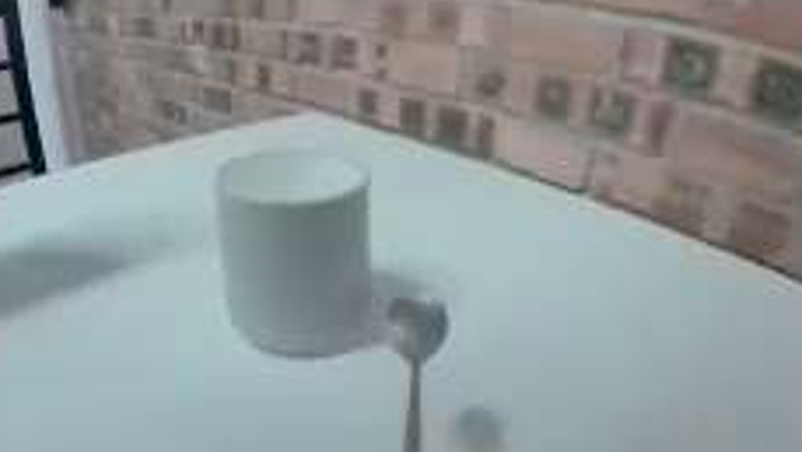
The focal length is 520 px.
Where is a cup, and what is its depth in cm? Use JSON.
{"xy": [295, 208], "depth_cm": 24.5}
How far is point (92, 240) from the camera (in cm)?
39.8
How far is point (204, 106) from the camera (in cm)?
101.7
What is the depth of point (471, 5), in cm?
54.0
